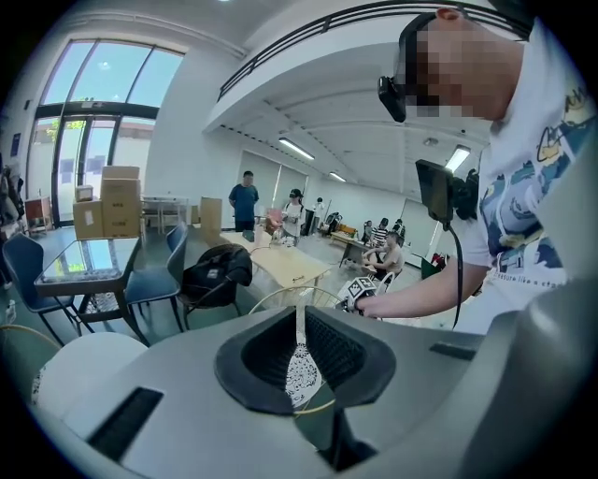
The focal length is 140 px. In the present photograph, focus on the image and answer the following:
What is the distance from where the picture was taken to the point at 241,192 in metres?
2.499

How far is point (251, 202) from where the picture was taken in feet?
8.677

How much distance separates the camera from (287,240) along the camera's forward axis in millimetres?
2057
